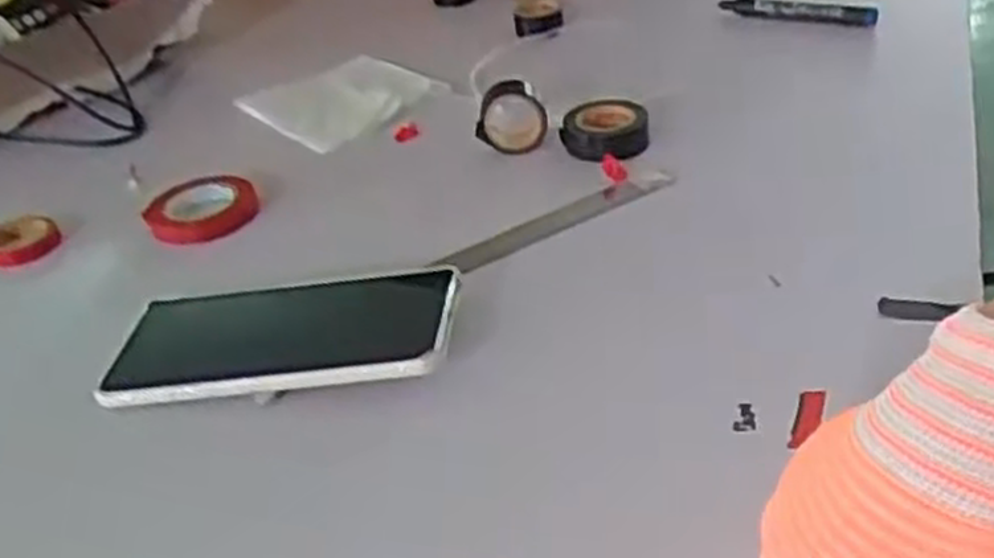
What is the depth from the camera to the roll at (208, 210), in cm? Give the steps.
Edge pixels: (146, 226), (257, 192)
True size across the line of sight ~ 6.8 cm
Size in pixels = sqrt((257 - 146)**2 + (226 - 192)**2) = 116 px
Focal length ~ 1050 px
Depth = focal length * true size / size in pixels = 1050 * 6.8 / 116 = 61.6 cm
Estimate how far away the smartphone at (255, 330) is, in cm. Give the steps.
Edge pixels: (108, 367), (450, 325)
True size across the line of sight ~ 16.4 cm
Size in pixels = sqrt((450 - 108)**2 + (367 - 325)**2) = 345 px
Depth = focal length * true size / size in pixels = 1050 * 16.4 / 345 = 49.9 cm
